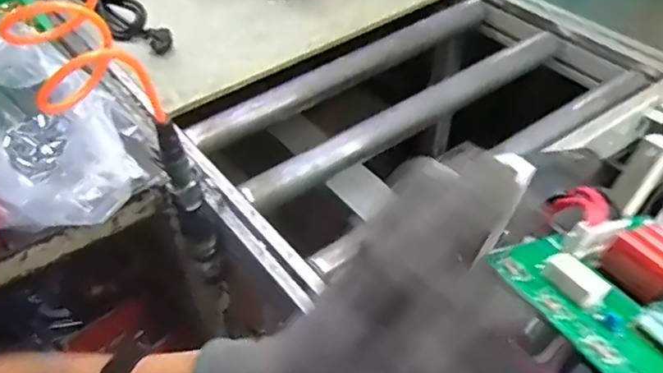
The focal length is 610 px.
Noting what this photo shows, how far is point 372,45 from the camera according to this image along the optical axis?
1.039m

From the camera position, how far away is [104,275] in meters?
1.023

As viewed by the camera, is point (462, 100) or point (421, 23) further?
point (421, 23)

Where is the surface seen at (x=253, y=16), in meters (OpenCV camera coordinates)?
(-0.136, -0.291, 1.056)

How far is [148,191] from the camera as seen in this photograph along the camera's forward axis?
0.750 meters

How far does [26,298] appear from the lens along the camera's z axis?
3.169 feet

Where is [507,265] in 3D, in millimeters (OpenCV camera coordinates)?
(74, 34, 265)

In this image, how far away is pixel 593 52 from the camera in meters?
1.026

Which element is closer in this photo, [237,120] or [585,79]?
[237,120]

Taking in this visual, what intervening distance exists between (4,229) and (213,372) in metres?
0.511

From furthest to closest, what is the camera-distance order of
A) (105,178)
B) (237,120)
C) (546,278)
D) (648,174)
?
1. (237,120)
2. (105,178)
3. (648,174)
4. (546,278)

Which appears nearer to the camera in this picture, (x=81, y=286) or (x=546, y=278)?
(x=546, y=278)

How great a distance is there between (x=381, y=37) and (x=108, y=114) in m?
0.495

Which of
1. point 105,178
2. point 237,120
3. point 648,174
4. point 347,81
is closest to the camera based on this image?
point 648,174

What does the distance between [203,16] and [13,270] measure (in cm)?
56.3

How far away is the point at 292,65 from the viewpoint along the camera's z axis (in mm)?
982

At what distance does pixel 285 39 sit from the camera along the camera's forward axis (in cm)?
102.3

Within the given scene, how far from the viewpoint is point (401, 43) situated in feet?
3.463

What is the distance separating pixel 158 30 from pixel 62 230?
0.427 metres

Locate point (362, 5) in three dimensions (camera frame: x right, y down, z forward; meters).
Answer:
(0.051, -0.322, 1.120)

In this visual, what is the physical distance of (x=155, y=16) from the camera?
102.0 cm

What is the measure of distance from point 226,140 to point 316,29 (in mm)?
279

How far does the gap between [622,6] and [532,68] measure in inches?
12.29
